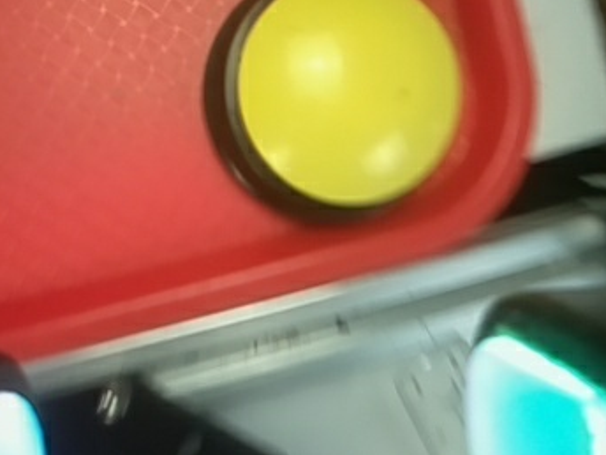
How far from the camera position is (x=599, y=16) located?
0.23 m

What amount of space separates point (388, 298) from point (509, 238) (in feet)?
0.17

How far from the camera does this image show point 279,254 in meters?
0.20

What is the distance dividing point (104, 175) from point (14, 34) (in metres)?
0.06

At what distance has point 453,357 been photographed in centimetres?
22.6

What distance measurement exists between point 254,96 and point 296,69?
15 millimetres

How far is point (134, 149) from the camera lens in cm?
20.0

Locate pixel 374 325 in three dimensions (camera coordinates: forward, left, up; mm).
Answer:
(213, -26, -35)

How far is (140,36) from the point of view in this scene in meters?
0.20

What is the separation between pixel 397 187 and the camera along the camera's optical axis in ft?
0.61

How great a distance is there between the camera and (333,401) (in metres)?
0.23

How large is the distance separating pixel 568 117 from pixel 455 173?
57 mm

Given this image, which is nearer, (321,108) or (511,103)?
(321,108)

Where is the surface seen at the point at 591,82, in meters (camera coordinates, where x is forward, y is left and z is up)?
(0.234, -0.117, 0.058)

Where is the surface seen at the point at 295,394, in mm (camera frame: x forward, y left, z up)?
(221, 3, -62)

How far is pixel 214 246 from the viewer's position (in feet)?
0.69

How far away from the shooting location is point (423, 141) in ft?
0.61

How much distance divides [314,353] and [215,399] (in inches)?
1.51

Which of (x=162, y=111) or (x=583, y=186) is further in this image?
(x=583, y=186)

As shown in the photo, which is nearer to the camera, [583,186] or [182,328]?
[182,328]

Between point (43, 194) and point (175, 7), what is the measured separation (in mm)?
80
